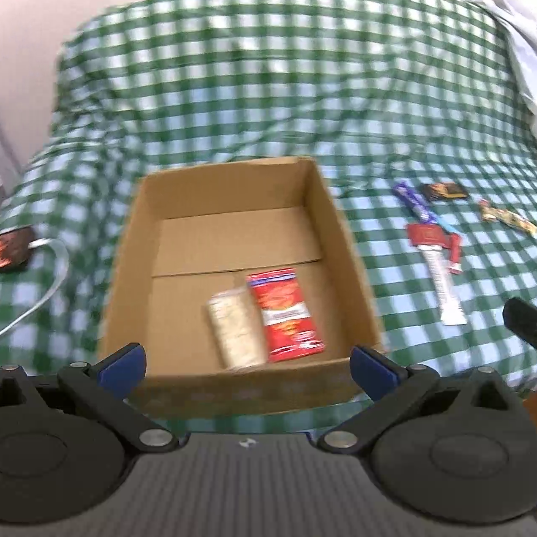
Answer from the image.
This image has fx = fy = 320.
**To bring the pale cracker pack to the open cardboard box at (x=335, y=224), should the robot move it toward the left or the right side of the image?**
Right

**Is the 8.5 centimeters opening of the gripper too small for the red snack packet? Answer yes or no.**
No

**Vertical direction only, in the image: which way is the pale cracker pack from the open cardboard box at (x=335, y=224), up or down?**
Down

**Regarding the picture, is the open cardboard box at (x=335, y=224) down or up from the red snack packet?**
Up

